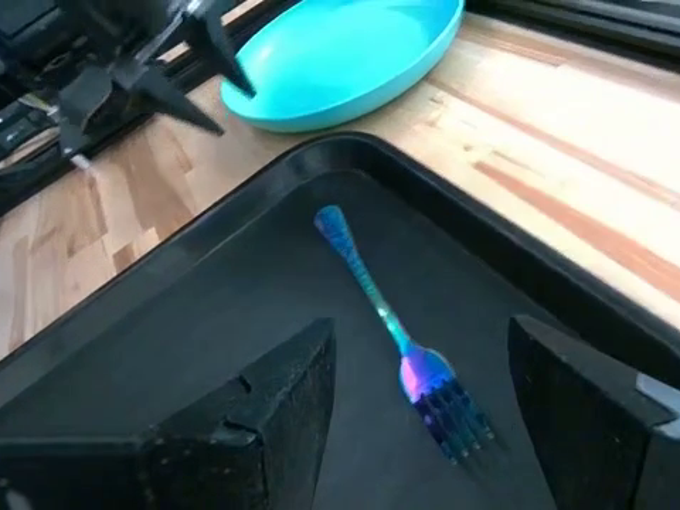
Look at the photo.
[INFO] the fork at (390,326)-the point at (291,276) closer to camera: the fork at (390,326)
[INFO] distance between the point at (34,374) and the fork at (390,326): 11 inches
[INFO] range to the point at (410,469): 8 inches
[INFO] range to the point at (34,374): 14 inches
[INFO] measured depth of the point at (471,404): 8 inches
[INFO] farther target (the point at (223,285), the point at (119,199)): the point at (119,199)
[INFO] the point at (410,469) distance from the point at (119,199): 16 inches
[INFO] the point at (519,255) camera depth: 9 inches
